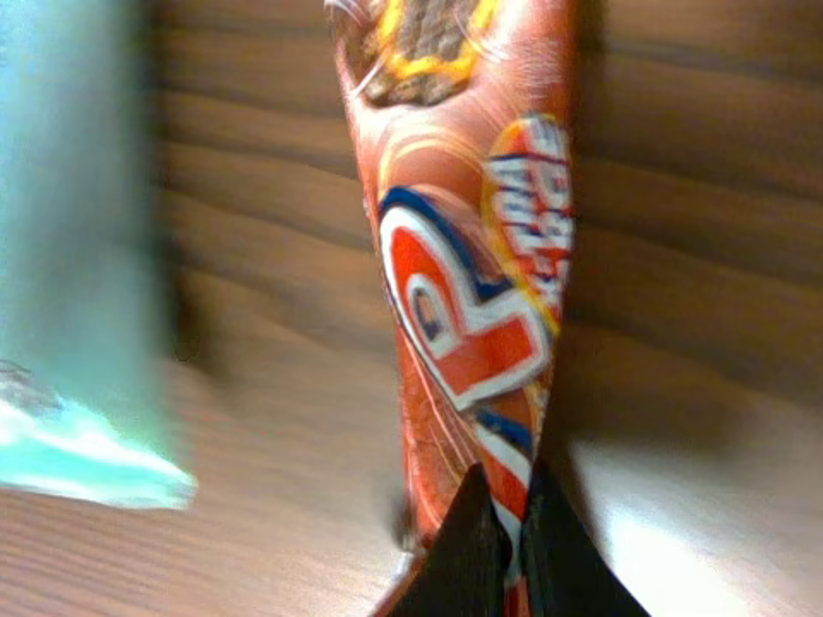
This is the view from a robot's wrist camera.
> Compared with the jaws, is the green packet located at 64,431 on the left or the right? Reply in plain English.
The green packet located at 64,431 lies to the gripper's left.
